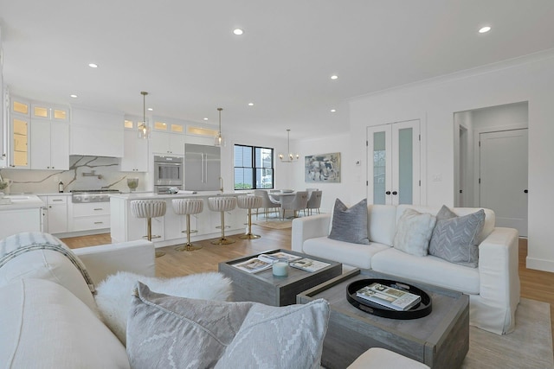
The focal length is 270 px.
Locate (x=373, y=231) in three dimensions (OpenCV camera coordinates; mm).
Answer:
(1068, 517, 2992)

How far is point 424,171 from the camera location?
438cm

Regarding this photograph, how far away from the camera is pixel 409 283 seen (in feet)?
5.82

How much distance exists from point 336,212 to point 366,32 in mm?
1942

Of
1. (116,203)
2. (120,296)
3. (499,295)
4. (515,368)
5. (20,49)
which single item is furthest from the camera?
(116,203)

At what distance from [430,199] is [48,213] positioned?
267 inches

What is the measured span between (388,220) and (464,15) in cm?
208

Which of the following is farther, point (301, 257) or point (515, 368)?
point (301, 257)

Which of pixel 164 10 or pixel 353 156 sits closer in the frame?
pixel 164 10

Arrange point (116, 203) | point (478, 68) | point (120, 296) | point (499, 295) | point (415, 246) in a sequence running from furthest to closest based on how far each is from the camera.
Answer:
point (116, 203), point (478, 68), point (415, 246), point (499, 295), point (120, 296)

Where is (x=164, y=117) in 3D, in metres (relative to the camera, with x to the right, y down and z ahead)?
(-2.69, -1.62, 6.48)

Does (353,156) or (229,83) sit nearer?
(229,83)

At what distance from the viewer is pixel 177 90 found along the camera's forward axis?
4.57 metres

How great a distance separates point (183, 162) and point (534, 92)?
6.65 metres

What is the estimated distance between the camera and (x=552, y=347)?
70.5 inches

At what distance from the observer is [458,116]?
4.36m

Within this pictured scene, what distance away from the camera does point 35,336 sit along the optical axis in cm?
45

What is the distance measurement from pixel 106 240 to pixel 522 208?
7.86 meters

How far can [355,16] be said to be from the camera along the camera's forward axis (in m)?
2.55

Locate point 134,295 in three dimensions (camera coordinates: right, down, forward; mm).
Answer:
(-318, 247, 604)

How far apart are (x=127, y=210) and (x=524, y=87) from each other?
19.1ft

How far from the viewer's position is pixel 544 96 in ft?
11.2

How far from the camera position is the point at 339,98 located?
16.7 feet
